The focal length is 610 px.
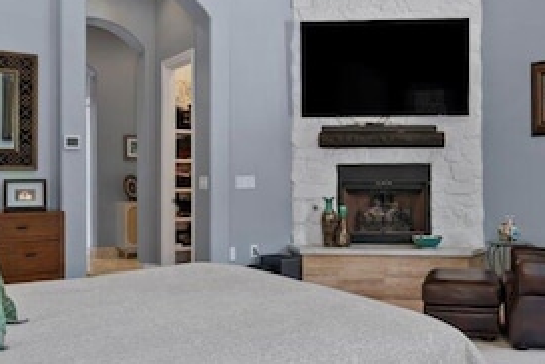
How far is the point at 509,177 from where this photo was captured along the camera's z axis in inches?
208

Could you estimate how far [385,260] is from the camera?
207 inches

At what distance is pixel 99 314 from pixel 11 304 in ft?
0.93

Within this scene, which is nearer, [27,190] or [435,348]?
[435,348]

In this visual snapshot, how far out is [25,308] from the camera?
7.29 ft

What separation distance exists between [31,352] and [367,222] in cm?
453

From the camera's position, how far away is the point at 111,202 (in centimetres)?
903

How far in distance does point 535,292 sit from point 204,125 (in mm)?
3257

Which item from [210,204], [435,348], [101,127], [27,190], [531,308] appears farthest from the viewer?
[101,127]

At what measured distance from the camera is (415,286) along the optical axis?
518cm

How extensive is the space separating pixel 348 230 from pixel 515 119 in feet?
6.11

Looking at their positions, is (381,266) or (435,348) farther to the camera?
(381,266)

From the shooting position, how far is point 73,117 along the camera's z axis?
15.6 ft

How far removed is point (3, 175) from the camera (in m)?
4.60

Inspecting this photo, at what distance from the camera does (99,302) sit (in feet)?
7.46

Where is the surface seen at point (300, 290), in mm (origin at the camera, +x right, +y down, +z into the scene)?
(118, 416, 2342)

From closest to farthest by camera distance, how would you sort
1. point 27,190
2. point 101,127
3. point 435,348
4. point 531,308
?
point 435,348 < point 531,308 < point 27,190 < point 101,127

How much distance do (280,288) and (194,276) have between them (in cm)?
48

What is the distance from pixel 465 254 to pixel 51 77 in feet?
11.8

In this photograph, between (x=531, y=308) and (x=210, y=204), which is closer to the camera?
(x=531, y=308)

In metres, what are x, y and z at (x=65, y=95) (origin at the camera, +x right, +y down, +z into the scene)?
(-1.48, -0.63, 4.72)

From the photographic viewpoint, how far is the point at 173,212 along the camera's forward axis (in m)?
7.03

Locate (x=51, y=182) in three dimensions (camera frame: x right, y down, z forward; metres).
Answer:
(-1.59, 0.00, 4.76)
